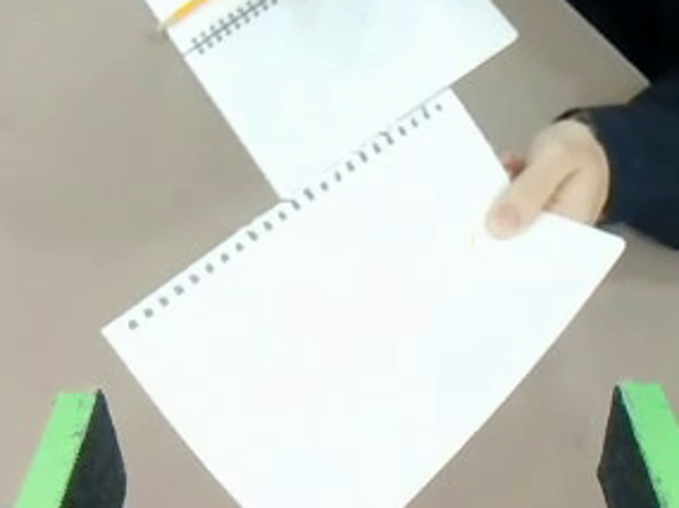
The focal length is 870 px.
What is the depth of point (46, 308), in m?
0.607
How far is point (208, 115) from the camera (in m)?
0.643
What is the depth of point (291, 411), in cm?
55.8
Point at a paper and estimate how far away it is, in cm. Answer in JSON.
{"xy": [327, 356], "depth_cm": 56.8}
